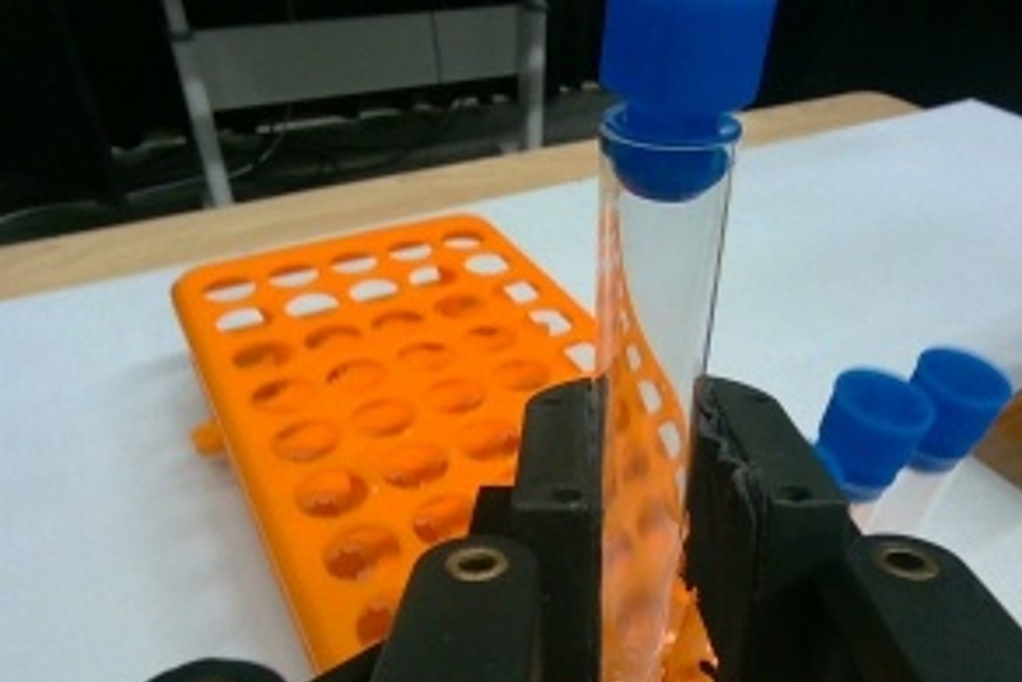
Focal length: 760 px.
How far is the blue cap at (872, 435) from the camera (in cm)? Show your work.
Actual size ≈ 1.5 cm
Opposite edges: (828, 406), (907, 458)
Apparent size = sqrt((907 - 828)^2 + (458 - 406)^2) = 95 px
Distance from the camera = focal length * actual size / apparent size = 760 * 1.5 / 95 = 12.0 cm
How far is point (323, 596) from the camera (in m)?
0.172
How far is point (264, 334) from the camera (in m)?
0.246
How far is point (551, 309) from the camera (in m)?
0.271
